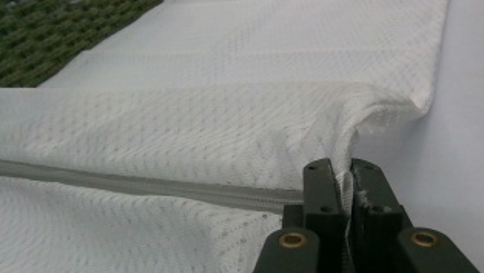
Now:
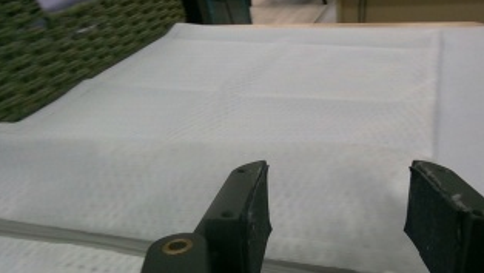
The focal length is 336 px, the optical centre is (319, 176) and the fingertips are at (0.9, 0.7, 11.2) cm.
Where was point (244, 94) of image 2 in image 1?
[237, 53]
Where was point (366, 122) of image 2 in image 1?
[360, 70]
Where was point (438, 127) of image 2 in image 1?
[440, 69]
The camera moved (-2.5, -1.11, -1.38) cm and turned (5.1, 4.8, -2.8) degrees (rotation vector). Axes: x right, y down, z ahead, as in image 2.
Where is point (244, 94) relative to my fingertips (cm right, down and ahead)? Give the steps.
Same point in image 1: (237, 53)
Lens distortion: small
With the camera's turn undone = (237, 53) rotated by (-5.1, -4.8, 2.8) degrees = (215, 79)
Disparity in x = 215 − 244 = -29 px
Pixels from centre = 215 − 319 = -104 px
Depth = (focal length × move right − pixels from centre × move ahead) / disparity = (336 × (-2.5) − (-104) × (-1.38)) / (-29) = (-840 − 143.52) / (-29) = -983.52 / (-29) = 33.9 cm
Right of the camera = (x − centre x) × depth / focal length = (244 − 319) × 33.9 / 336 = -7.6 cm
Down from the camera = (y − centre y) × depth / focal length = (94 − 176) × 33.9 / 336 = -8.3 cm
From the fingertips = (right, down, depth) − fingertips = (-7.6, -8.3, 33.9) − (0.9, 0.7, 11.2) = (-8.5, -9.0, 22.7) cm
Would closing now pinch that exact spot? no
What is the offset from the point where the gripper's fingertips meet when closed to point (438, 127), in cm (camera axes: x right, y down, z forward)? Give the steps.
Same point in image 1: (440, 69)
Lens distortion: small
With the camera's turn undone = (440, 69) rotated by (-5.1, -4.8, 2.8) degrees = (411, 108)
Disparity in x = 411 − 438 = -27 px
Pixels from centre = 411 − 319 = 92 px
Depth = (focal length × move right − pixels from centre × move ahead) / disparity = (336 × (-2.5) − 92 × (-1.38)) / (-27) = (-840 − (-126.96)) / (-27) = -713.04 / (-27) = 26.4 cm
Right of the camera = (x − centre x) × depth / focal length = (438 − 319) × 26.4 / 336 = 9.3 cm
Down from the camera = (y − centre y) × depth / focal length = (127 − 176) × 26.4 / 336 = -3.8 cm
From the fingertips = (right, down, depth) − fingertips = (9.3, -3.8, 26.4) − (0.9, 0.7, 11.2) = (8.4, -4.5, 15.2) cm
Would closing now pinch that exact spot? no
